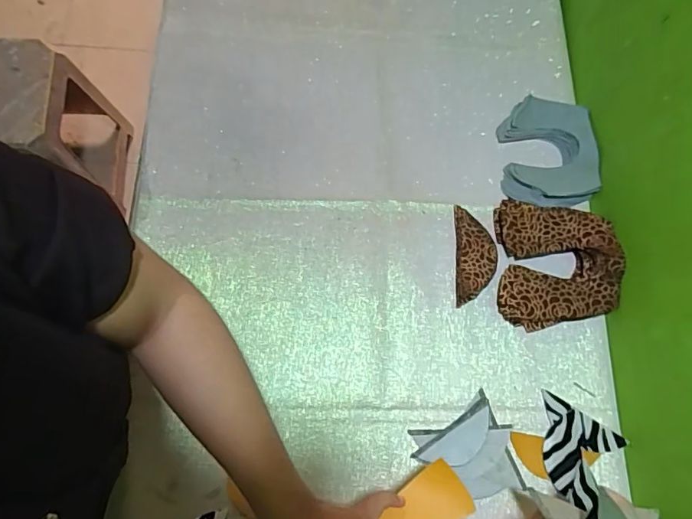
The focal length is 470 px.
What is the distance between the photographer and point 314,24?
0.700 m

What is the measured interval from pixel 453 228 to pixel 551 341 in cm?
18.3

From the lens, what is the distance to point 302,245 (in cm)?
59.4

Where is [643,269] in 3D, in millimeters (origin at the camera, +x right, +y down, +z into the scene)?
(344, 11, 552)

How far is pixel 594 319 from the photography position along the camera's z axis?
59.3 cm

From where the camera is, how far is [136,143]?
141.9 cm

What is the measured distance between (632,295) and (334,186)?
0.385 meters

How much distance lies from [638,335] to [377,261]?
312 mm

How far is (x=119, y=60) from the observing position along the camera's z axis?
1.427 meters

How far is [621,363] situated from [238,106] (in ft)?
1.945

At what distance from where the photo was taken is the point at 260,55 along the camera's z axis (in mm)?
683

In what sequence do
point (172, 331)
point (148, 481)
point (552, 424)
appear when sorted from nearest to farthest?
point (172, 331), point (148, 481), point (552, 424)

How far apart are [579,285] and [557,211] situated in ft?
0.322

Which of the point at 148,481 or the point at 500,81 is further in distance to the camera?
the point at 500,81

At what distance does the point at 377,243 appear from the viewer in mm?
603

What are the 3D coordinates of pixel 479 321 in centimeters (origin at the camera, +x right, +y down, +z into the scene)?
(16.5, 7.7, 58.4)

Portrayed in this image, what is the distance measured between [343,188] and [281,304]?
17.3 cm

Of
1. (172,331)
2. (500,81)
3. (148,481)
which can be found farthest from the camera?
(500,81)

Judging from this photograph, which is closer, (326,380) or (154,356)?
(154,356)

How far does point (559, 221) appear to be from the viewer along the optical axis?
600 mm

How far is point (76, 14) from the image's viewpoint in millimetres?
1445

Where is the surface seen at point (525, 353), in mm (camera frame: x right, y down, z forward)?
(219, 114, 579)

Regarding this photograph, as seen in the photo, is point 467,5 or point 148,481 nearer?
point 148,481
